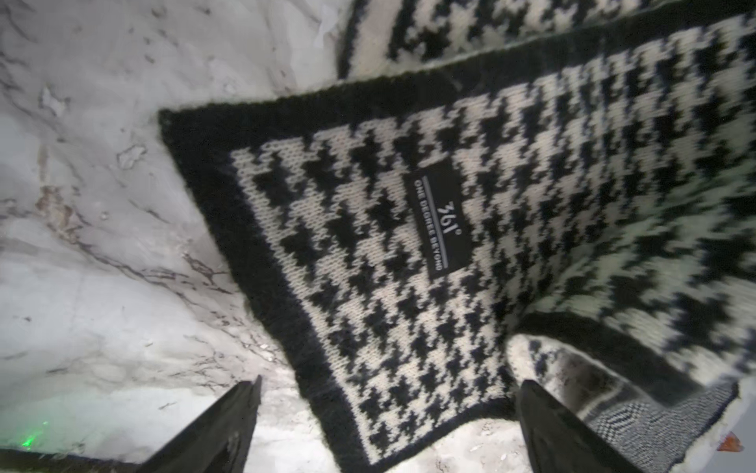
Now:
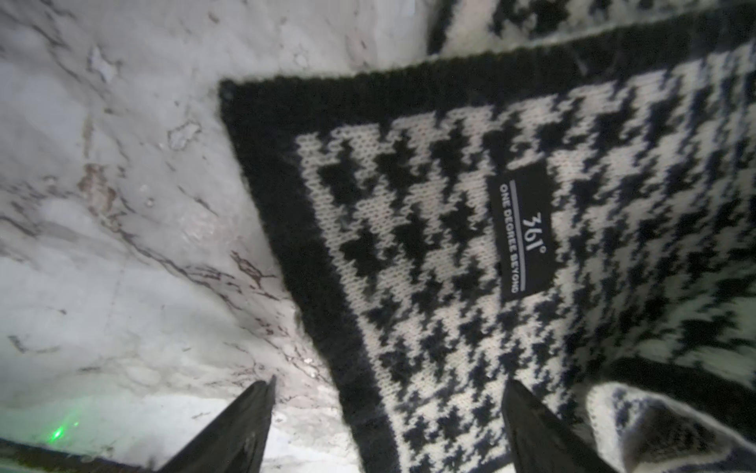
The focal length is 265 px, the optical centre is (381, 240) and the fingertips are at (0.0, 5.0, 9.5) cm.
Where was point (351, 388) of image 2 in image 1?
[305, 366]
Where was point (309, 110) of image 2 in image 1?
[239, 129]
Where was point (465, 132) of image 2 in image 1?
[377, 139]
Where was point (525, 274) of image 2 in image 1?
[445, 254]
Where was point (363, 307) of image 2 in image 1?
[305, 292]
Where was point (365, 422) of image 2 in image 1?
[321, 395]
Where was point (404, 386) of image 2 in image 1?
[351, 359]
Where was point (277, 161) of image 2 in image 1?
[215, 173]
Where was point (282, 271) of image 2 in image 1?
[229, 266]
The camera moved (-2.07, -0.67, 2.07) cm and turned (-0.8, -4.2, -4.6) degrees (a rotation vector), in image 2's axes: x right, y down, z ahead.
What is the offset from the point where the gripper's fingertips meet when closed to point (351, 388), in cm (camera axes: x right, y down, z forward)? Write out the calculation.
Same point in image 1: (305, 366)
Lens distortion: small
With the camera's turn undone = (305, 366) rotated by (0.8, 4.2, 4.6) degrees = (317, 354)
Parallax in x = 317 − 351 = -34 px
Pixels from centre = 317 − 381 = -64 px
Depth = (focal length × move right − pixels from centre × move ahead) ÷ parallax = (265 × (-2.07) − (-64) × 2.07) ÷ (-34) = (-548.55 − (-132.48)) ÷ (-34) = -416.07 ÷ (-34) = 12.2 cm
Right of the camera ≈ -1.4 cm
Down from the camera ≈ 6.3 cm
Offset = (right, down, depth) − fingertips = (-1.4, 6.3, 12.2) − (0.0, 5.0, 9.5) = (-1.4, 1.3, 2.7) cm
Between the fingers? no
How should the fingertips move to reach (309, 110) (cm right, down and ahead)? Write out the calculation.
Same point in image 1: (239, 129)
Lens distortion: small
With the camera's turn undone = (239, 129) rotated by (0.8, 4.2, 4.6) degrees = (271, 119)
Parallax in x = 271 − 309 = -38 px
Pixels from centre = 271 − 381 = -110 px
Depth = (focal length × move right − pixels from centre × move ahead) ÷ parallax = (265 × (-2.07) − (-110) × 2.07) ÷ (-38) = (-548.55 − (-227.7)) ÷ (-38) = -320.85 ÷ (-38) = 8.4 cm
Right of the camera ≈ -2.3 cm
Down from the camera ≈ -3.9 cm
Offset = (right, down, depth) − fingertips = (-2.3, -3.9, 8.4) − (0.0, 5.0, 9.5) = (-2.3, -8.9, -1.1) cm
Between the fingers? no
